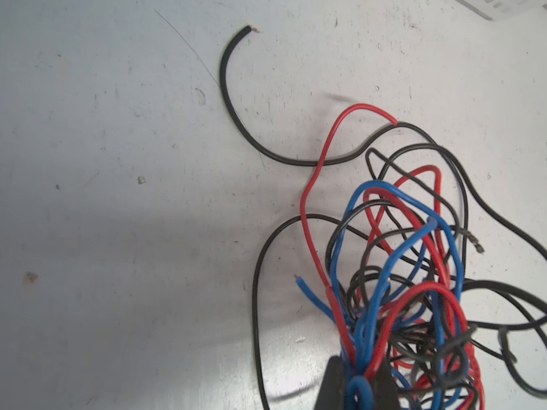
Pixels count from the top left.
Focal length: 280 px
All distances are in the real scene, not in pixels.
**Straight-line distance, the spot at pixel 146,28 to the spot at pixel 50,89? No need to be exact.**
5 centimetres

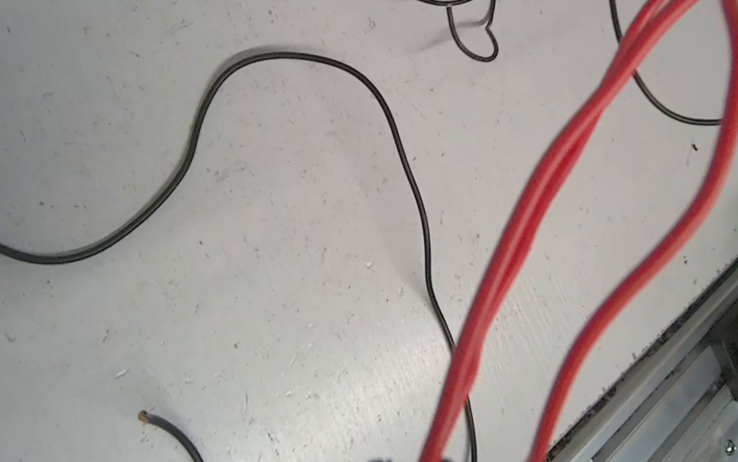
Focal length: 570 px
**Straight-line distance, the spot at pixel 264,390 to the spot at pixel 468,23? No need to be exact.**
23 centimetres

